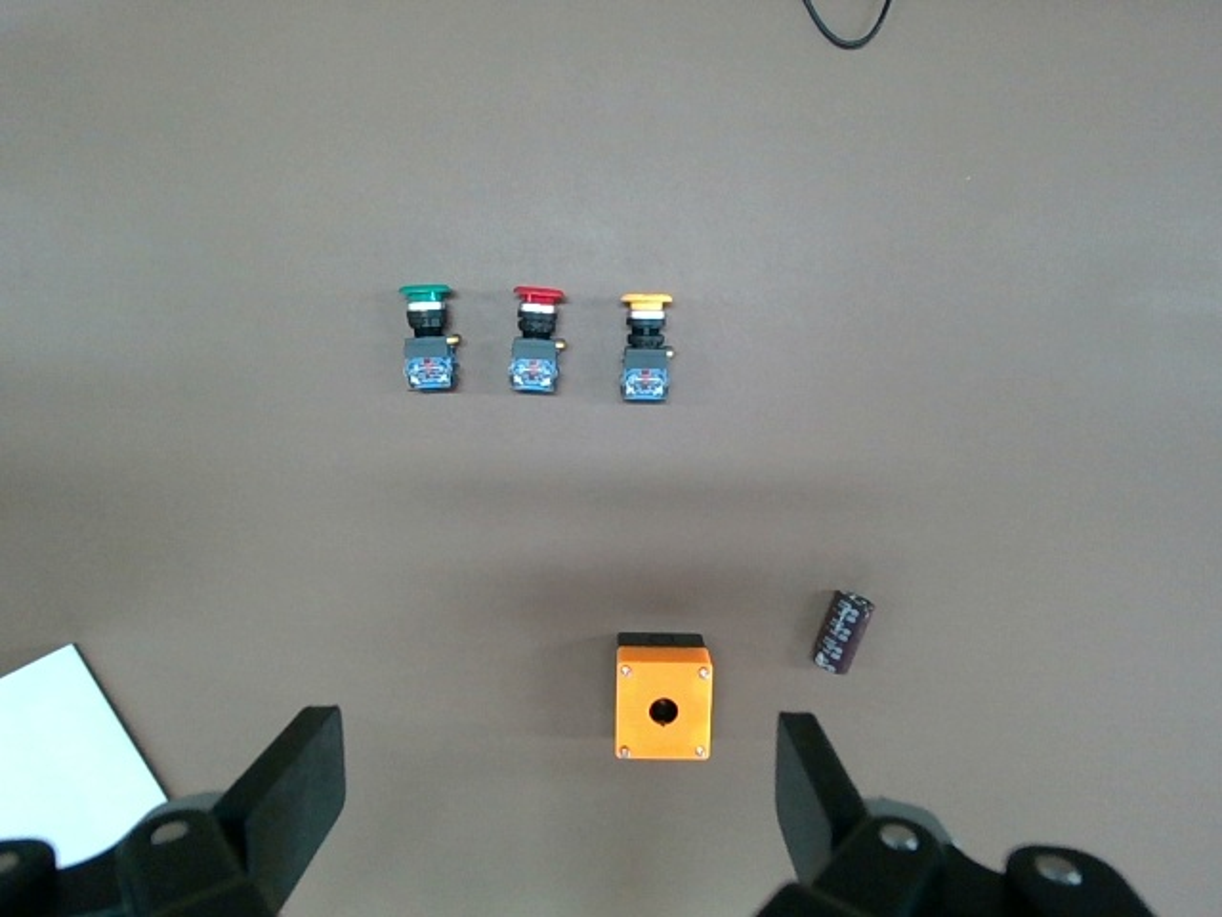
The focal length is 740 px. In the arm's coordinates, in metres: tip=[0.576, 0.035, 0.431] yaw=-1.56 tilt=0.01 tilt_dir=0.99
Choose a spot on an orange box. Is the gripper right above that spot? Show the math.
Orange box: pixel (663, 669)
Going straight down, the gripper lands at: (604, 477)
Offset right in the picture ~ 0.045 m
Offset up in the picture ~ -0.138 m
Picture right, in the arm's axes = (cos(yaw), sin(yaw)) = (cos(-1.56), sin(-1.56)) = (0.011, -1.000)
Picture up, in the arm's axes = (-sin(yaw), cos(yaw)) = (1.000, 0.011)
Move = offset right * picture right + offset up * picture up = 0.045 * (0.011, -1.000) + (-0.138) * (1.000, 0.011) = (-0.138, -0.047) m
Goal = tip + move = (0.576, 0.035) + (-0.138, -0.047) = (0.438, -0.012) m
Distance to move = sqrt((-0.138)**2 + (-0.047)**2) = 0.146 m
Lined up (within 0.02 m)? 0.146 >= 0.02, so no
